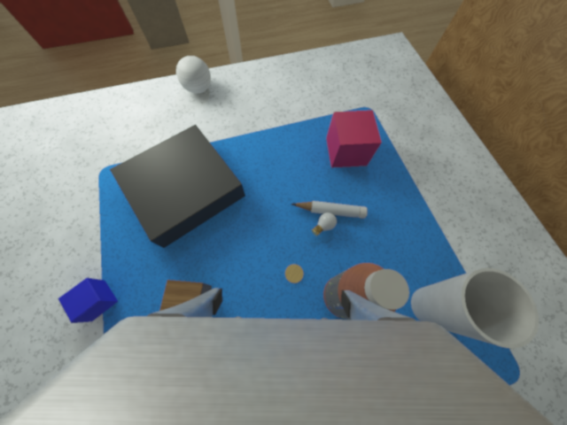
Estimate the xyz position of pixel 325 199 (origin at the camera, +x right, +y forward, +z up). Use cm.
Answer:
(6.4, 36.7, 2.0)

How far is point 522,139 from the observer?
1.539 ft

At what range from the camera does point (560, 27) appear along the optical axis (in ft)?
1.24

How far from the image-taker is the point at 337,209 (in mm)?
344

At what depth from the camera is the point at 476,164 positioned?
1.301 feet

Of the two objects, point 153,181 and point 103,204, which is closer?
point 153,181

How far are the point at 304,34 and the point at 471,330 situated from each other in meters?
2.23

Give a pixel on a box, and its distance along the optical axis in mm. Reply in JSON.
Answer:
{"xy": [177, 185], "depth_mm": 327}

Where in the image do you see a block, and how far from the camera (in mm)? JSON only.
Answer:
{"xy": [182, 292], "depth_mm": 274}

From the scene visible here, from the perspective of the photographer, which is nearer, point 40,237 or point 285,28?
point 40,237

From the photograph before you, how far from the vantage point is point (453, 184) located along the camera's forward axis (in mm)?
382

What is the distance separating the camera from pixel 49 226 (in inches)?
13.50

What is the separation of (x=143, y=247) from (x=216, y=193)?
0.424 ft

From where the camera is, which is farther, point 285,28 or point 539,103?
point 285,28

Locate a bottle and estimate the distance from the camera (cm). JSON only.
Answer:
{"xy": [372, 288], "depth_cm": 18.6}

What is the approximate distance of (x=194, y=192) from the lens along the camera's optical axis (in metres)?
0.32

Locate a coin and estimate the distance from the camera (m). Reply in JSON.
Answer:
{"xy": [294, 274], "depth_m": 0.323}

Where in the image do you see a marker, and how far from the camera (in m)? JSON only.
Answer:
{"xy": [333, 209], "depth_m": 0.344}

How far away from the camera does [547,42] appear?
0.40 m

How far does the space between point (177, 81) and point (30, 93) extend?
1.95 m

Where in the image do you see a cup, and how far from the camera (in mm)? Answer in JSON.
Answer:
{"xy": [485, 305], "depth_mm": 259}

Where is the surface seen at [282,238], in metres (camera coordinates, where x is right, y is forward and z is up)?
(-0.002, 0.343, -0.037)

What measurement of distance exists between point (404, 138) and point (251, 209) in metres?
0.29
